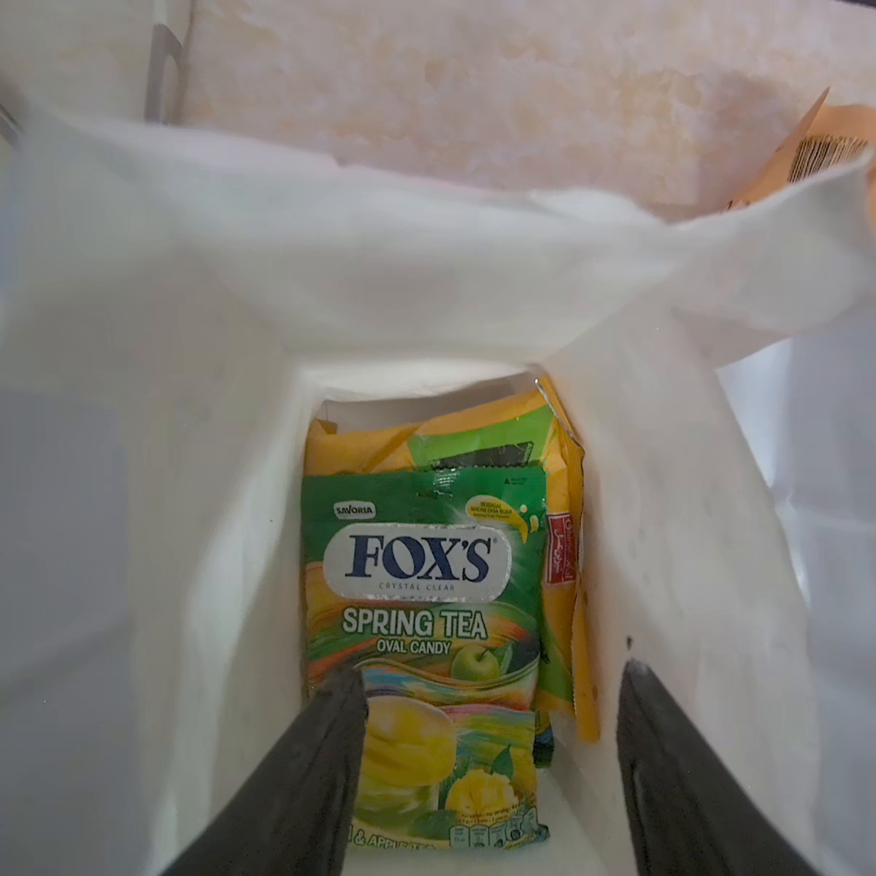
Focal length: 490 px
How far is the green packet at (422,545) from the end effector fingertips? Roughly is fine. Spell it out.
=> one hundred fifty-nine millimetres
